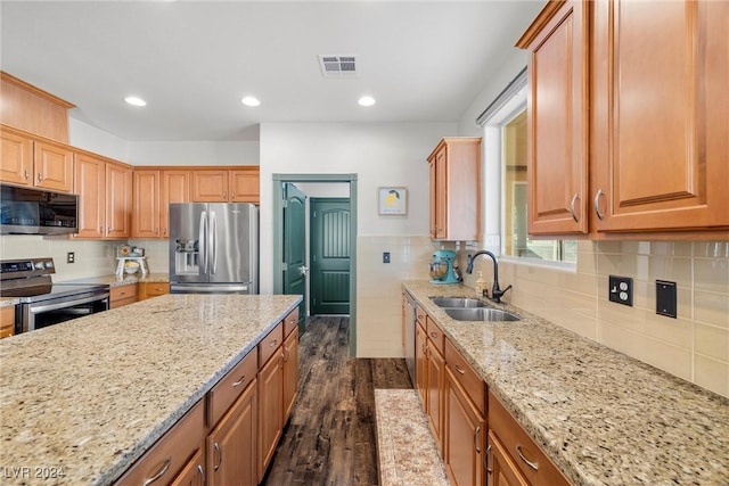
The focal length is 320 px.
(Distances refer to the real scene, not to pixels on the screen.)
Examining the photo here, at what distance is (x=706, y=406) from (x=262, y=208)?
3.50 metres

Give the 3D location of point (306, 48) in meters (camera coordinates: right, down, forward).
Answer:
(-0.39, -1.33, 2.16)

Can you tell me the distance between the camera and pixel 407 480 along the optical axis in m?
1.61

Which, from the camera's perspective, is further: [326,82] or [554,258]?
[326,82]

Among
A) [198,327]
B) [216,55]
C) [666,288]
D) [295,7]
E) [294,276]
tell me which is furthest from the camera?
[294,276]

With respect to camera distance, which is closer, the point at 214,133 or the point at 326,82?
the point at 326,82

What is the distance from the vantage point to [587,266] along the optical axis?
4.66 feet

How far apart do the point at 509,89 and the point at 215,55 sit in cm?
208

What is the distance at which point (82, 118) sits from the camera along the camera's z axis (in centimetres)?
345

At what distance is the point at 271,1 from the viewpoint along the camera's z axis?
175 centimetres

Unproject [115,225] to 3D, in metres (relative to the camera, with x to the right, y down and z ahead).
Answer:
(-2.90, -0.20, 3.68)

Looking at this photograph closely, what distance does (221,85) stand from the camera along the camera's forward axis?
268 cm

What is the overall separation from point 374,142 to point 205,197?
7.16 ft

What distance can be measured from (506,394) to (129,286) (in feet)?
13.0

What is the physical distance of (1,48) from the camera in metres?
2.18

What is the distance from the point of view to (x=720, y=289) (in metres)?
0.88

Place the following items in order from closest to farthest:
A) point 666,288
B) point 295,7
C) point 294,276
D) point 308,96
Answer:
point 666,288, point 295,7, point 308,96, point 294,276

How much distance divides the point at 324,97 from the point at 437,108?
1.14 meters

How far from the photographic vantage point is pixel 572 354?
1.20 metres

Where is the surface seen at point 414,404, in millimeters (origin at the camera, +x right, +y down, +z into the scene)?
(381, 1244, 2424)

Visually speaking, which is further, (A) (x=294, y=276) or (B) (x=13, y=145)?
(A) (x=294, y=276)

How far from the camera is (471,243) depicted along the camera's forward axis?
301 cm

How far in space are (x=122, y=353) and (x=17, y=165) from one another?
2.71 m
